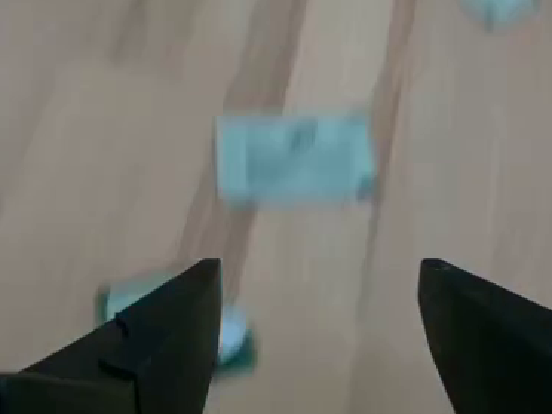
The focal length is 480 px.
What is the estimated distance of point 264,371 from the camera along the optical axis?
0.555 ft

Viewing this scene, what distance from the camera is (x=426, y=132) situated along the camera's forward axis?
19.8cm

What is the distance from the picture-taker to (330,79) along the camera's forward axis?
201mm

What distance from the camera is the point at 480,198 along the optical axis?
0.632ft

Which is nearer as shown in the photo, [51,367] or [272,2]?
[51,367]

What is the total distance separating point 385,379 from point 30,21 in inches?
7.81

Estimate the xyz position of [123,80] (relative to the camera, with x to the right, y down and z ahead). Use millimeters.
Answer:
(-62, -51, 193)

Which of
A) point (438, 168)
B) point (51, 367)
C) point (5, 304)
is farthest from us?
point (438, 168)

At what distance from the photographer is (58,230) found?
6.91 inches

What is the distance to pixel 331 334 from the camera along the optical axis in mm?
174

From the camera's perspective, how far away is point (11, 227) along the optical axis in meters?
0.174

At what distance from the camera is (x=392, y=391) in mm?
171

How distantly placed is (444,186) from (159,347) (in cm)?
15.3

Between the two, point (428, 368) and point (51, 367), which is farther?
point (428, 368)

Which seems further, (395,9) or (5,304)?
(395,9)

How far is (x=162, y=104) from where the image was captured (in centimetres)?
19.2

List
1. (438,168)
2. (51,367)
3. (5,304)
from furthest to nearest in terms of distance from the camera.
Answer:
(438,168) > (5,304) > (51,367)

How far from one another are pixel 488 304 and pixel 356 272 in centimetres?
10.1

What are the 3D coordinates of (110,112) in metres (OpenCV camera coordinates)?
(-0.065, -0.038, 0.189)

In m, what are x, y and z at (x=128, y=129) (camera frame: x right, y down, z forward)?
(-0.058, -0.030, 0.188)

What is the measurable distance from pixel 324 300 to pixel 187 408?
101mm

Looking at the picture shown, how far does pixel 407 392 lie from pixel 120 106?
0.152m

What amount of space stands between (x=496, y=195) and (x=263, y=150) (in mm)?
95
